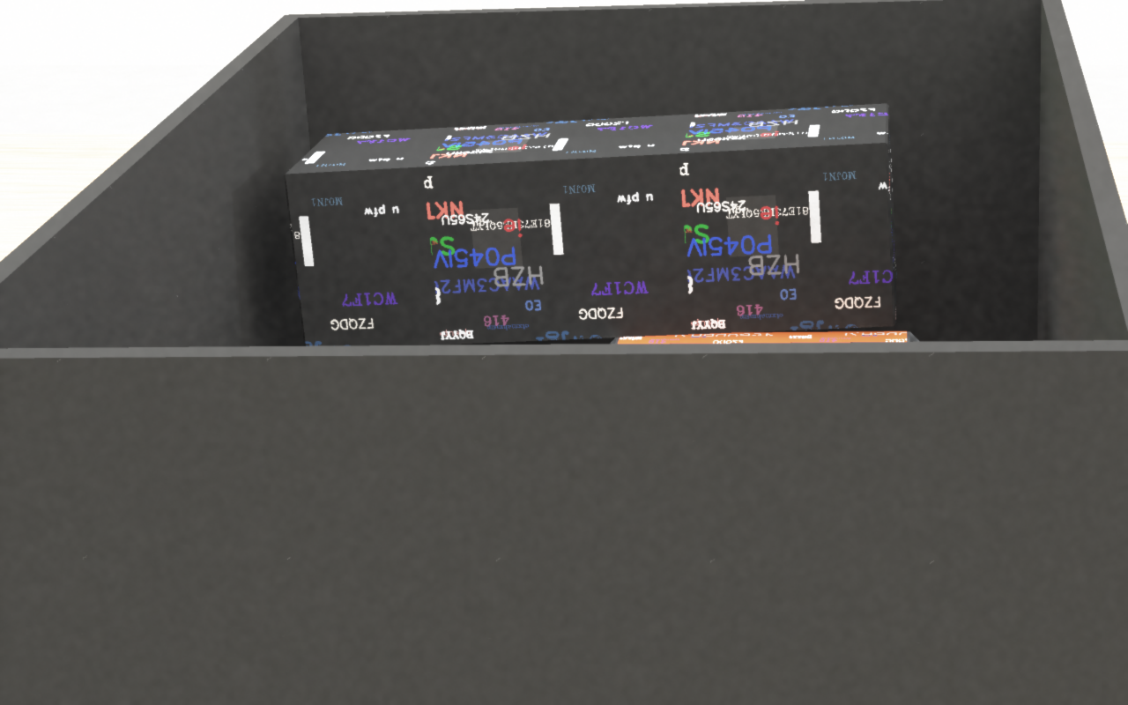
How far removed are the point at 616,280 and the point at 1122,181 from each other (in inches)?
20.45

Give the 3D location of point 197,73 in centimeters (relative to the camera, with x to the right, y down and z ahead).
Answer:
(-83.2, -63.4, 550.8)

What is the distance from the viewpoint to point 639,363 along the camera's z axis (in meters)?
0.558

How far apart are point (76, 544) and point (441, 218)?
282 mm

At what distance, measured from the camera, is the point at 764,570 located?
571 mm

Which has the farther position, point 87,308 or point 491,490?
point 87,308

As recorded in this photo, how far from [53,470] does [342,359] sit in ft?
0.260

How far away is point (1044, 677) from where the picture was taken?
0.571m

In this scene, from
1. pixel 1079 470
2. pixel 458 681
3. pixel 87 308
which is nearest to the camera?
pixel 1079 470

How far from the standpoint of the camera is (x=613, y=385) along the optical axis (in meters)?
0.561

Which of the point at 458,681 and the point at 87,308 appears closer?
the point at 458,681

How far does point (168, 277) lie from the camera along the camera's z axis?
0.781 meters

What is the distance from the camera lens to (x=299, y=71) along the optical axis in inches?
37.38

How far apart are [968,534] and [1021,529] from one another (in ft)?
0.040

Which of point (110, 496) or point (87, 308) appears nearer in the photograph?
point (110, 496)

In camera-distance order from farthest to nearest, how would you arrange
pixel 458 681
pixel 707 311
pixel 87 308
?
pixel 707 311 → pixel 87 308 → pixel 458 681

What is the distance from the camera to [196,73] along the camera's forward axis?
5509mm

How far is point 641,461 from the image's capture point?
1.857 feet

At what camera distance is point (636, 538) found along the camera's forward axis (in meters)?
0.573

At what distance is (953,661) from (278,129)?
1.408 ft

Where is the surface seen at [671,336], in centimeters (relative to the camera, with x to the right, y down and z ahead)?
(3.8, -0.6, 85.0)

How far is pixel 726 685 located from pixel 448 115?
41.8 cm

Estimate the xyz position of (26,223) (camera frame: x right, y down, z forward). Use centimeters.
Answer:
(-29.2, -7.0, 131.9)
